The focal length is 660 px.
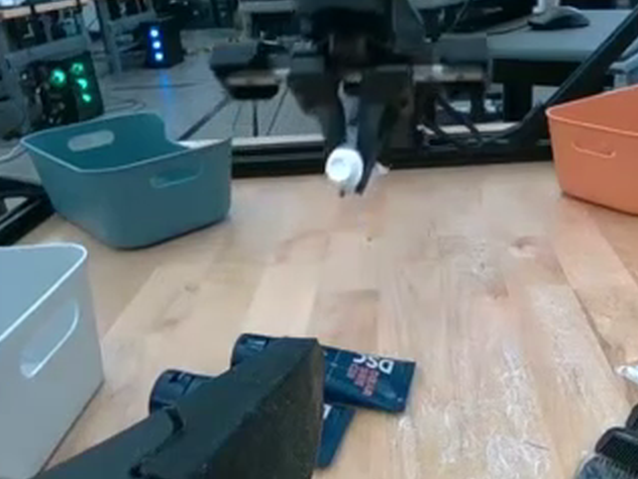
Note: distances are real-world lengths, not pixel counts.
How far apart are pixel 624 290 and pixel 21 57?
4166 mm

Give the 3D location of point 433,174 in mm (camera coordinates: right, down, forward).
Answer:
(127, -71, 709)

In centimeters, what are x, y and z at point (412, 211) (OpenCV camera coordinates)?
(9.1, -2.7, 62.2)

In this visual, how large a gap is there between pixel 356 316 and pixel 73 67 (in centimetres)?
402.1

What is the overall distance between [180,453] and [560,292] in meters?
0.423

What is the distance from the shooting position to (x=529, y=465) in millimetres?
304

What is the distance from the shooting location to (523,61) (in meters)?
1.055

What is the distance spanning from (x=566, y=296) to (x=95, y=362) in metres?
0.306

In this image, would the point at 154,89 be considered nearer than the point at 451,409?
No

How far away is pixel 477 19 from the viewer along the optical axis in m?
1.294

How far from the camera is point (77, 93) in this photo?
4.058 m

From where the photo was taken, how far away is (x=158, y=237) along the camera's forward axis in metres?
0.611

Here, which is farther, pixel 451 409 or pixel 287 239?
pixel 287 239

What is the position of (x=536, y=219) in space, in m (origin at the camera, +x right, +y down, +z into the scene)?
(0.196, -0.018, 0.568)

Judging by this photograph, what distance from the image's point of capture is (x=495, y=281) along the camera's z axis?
1.560 ft

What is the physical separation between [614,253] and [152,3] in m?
4.392

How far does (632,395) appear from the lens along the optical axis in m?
0.336

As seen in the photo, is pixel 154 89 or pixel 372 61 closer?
pixel 372 61

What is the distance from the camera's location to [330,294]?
1.606 ft

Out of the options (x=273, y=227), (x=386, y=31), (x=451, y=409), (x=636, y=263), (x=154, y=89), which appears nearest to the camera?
(x=451, y=409)

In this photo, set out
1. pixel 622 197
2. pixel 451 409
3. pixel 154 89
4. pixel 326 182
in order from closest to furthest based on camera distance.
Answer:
1. pixel 451 409
2. pixel 622 197
3. pixel 326 182
4. pixel 154 89

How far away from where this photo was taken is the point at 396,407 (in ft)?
1.159

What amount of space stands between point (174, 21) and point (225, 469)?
15.446ft
